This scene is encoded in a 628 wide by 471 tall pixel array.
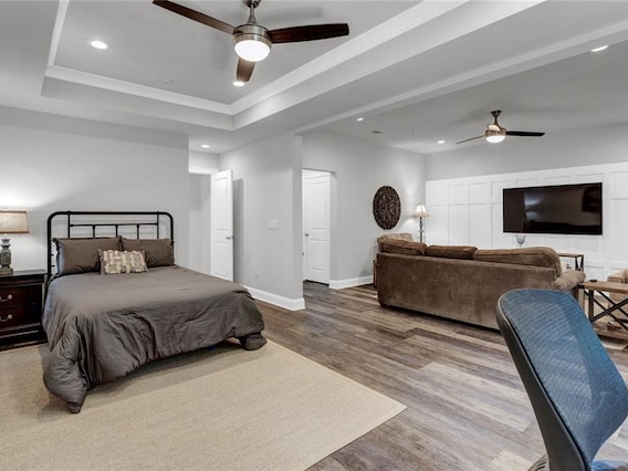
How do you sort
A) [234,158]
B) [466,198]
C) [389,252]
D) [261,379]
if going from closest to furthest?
[261,379] < [389,252] < [234,158] < [466,198]

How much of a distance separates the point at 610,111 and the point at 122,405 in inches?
276

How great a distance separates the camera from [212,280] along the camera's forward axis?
3.62 meters

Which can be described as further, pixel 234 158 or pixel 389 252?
pixel 234 158

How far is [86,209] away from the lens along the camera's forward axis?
453 cm

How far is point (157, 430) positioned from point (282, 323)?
2337 mm

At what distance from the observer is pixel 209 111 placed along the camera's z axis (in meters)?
4.85

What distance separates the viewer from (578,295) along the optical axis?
394 cm

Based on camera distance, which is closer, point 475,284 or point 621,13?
point 621,13

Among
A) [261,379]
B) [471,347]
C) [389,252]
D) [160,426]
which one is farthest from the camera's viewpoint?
[389,252]

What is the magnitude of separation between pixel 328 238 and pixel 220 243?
2.01 m

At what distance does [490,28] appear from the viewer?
241 centimetres

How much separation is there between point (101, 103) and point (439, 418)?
4.50m

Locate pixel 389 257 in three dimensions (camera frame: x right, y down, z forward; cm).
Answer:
(106, 30, 504)

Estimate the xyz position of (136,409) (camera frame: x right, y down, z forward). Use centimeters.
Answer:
(-119, 117, 242)

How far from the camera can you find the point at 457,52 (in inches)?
108

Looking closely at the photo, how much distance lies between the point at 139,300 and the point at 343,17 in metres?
2.79

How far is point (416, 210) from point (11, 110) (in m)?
6.97

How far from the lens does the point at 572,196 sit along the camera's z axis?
6287 mm

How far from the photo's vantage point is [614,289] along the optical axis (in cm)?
346

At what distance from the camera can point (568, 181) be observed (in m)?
6.40

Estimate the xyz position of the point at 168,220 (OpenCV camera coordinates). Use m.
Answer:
(-2.10, -0.22, 5.20)

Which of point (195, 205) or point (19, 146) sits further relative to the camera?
point (195, 205)
